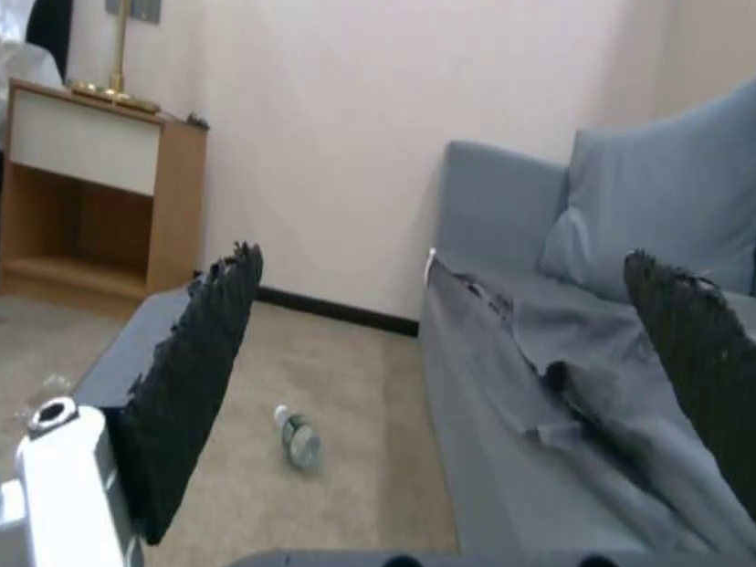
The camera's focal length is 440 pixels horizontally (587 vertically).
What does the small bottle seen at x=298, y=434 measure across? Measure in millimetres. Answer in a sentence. The small bottle seen at x=298, y=434 has a width of 75 mm.
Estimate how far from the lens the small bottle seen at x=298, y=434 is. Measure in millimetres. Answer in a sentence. Looking through the camera, the small bottle seen at x=298, y=434 is about 839 mm away.
